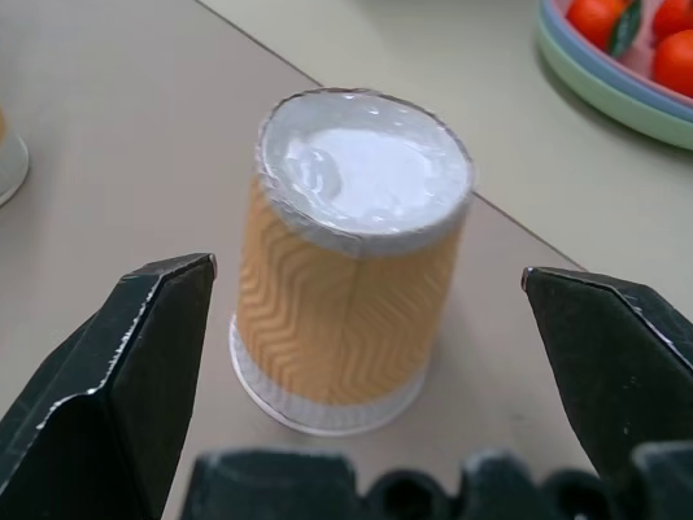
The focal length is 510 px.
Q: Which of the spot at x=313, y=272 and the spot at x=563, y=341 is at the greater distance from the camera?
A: The spot at x=313, y=272 is farther.
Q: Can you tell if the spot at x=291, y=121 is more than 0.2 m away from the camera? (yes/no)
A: No.
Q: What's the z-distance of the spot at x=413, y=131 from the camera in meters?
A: Estimated at 0.142 m.
